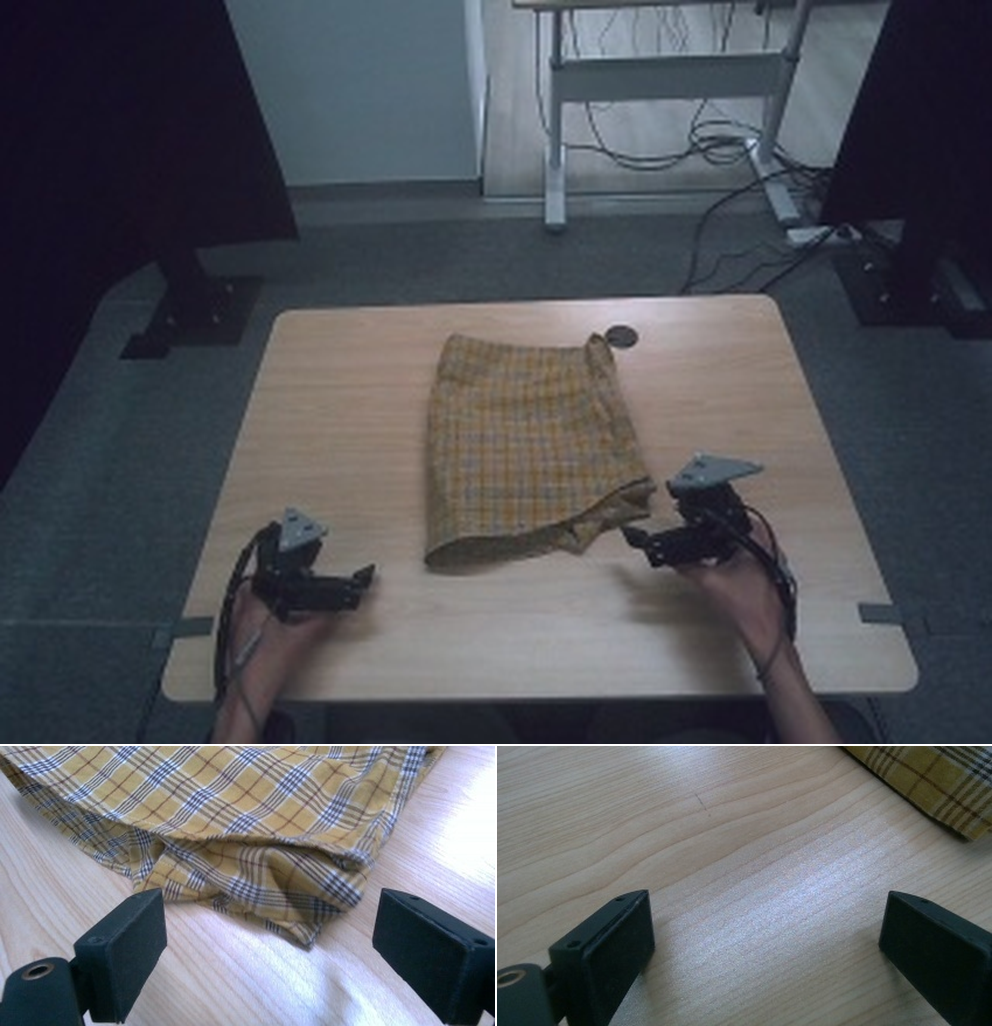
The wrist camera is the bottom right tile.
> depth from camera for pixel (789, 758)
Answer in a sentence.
From the viewpoint of this photo, pixel (789, 758) is 15.1 cm away.
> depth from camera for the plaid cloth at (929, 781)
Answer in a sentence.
From the viewpoint of this photo, the plaid cloth at (929, 781) is 12.4 cm away.
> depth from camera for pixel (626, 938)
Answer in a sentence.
From the viewpoint of this photo, pixel (626, 938) is 7.2 cm away.
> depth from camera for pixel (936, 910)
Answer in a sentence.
From the viewpoint of this photo, pixel (936, 910) is 7.0 cm away.
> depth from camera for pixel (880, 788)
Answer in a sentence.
From the viewpoint of this photo, pixel (880, 788) is 14.0 cm away.
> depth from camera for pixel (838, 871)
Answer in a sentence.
From the viewpoint of this photo, pixel (838, 871) is 11.5 cm away.
